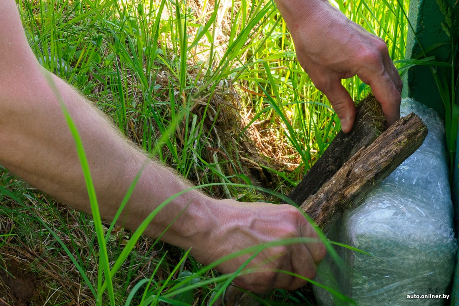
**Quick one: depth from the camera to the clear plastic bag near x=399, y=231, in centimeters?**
It's roughly 63.3 centimeters from the lens.

